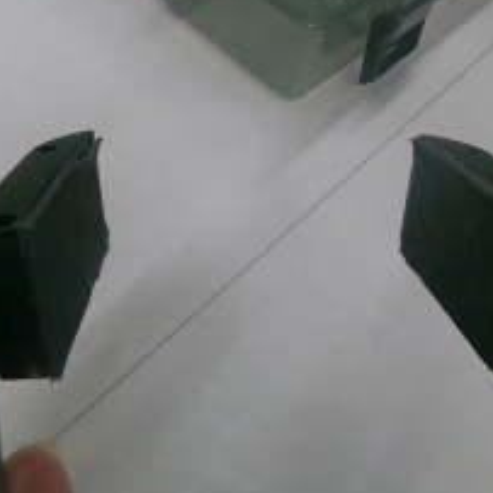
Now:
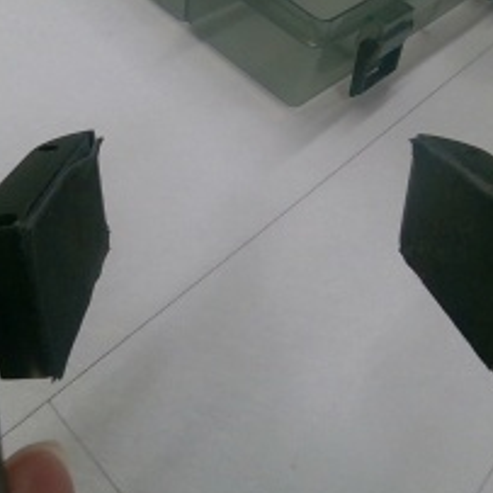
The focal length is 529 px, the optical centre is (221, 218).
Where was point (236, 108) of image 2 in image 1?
[221, 102]
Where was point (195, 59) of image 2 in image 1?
[172, 41]
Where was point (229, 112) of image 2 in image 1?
[212, 108]
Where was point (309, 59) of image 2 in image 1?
[309, 43]
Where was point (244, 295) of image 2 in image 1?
[227, 351]
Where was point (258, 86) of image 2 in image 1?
[248, 73]
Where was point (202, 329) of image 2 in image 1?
[174, 399]
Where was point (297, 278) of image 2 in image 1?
[294, 325]
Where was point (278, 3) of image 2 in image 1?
out of view
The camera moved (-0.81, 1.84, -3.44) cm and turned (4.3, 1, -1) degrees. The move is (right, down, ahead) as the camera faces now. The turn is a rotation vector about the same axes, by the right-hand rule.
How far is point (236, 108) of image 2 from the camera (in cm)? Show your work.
Match in image 1: (221, 102)
Lens distortion: small
With the camera's turn undone = (221, 102) rotated by (-4.3, -1, 1) degrees = (213, 143)
Shift in y = 143 − 108 = 35 px
Pixels from centre = 143 − 218 = -75 px
Depth = (focal length × move down − pixels from centre × move ahead) / shift = (529 × 1.84 − (-75) × (-3.44)) / 35 = (973.36 − 258) / 35 = 715.36 / 35 = 20.4 cm
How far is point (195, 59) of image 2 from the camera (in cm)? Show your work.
Match in image 1: (172, 41)
Lens distortion: small
With the camera's turn undone = (172, 41) rotated by (-4.3, -1, 1) degrees = (167, 83)
Shift in x = 167 − 195 = -28 px
Pixels from centre = 167 − 221 = -54 px
Depth = (focal length × move right − pixels from centre × move ahead) / shift = (529 × (-0.81) − (-54) × (-3.44)) / (-28) = (-428.49 − 185.76) / (-28) = -614.25 / (-28) = 21.9 cm
